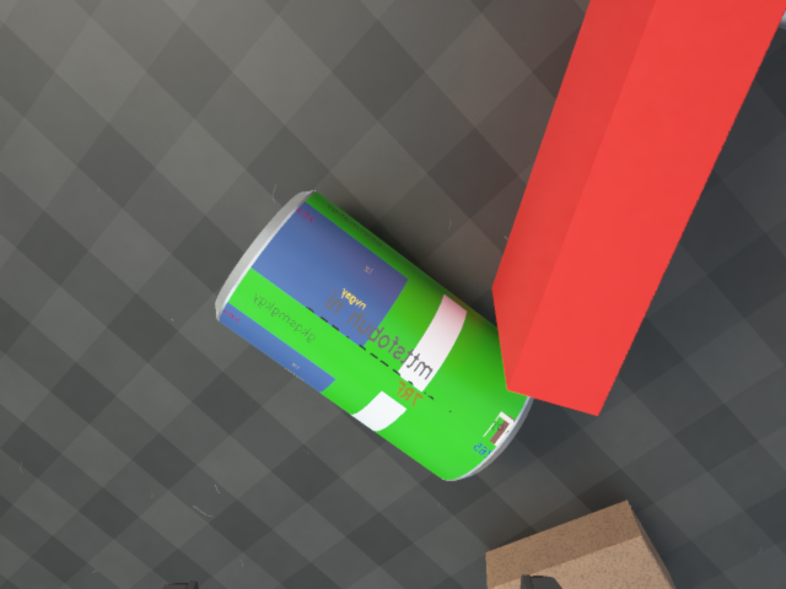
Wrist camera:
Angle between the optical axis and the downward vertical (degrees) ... 21
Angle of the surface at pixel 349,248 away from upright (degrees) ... 28
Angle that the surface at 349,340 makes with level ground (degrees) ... 11
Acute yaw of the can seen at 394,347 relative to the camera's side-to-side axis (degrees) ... 37
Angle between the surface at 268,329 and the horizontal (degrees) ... 18
